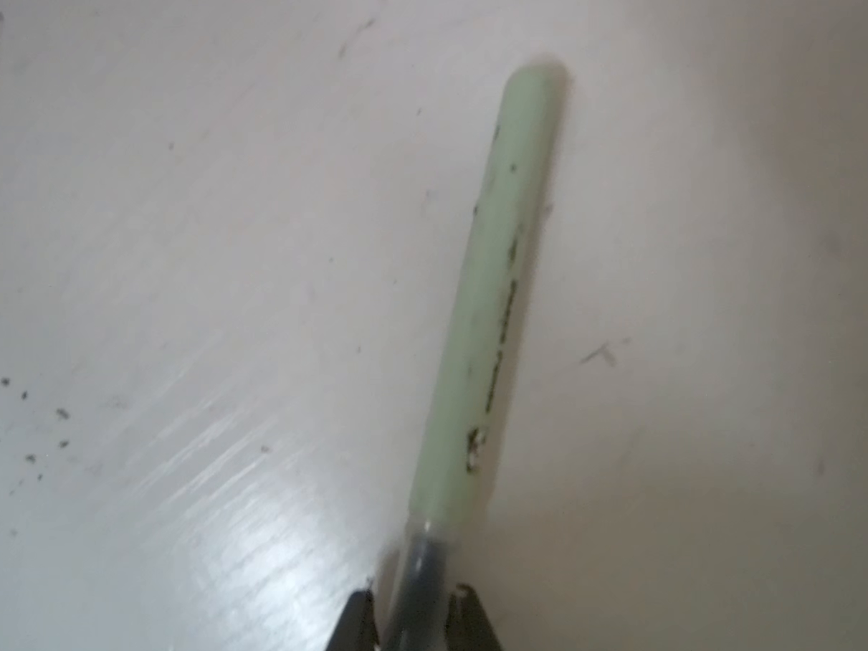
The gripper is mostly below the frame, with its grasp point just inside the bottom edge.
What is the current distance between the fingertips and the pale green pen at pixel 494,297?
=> 0.062m
